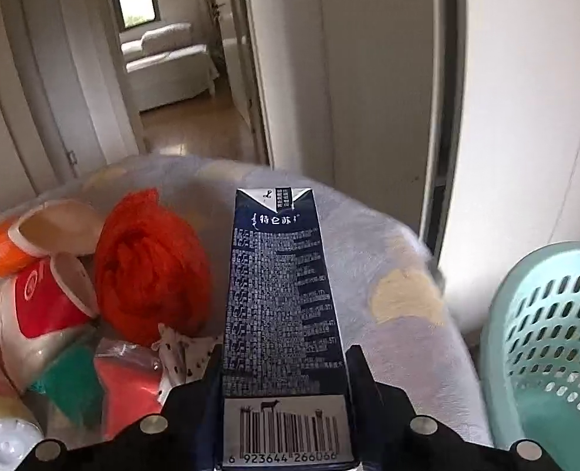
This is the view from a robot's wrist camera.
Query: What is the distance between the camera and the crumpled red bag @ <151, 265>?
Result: Around 167mm.
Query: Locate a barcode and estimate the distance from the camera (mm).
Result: <285, 433>, 84mm
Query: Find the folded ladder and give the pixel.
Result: No folded ladder in view.
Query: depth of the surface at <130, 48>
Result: Around 3723mm.
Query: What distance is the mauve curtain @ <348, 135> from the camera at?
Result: Mauve curtain not found.
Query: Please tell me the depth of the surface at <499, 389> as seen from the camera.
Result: Around 153mm.
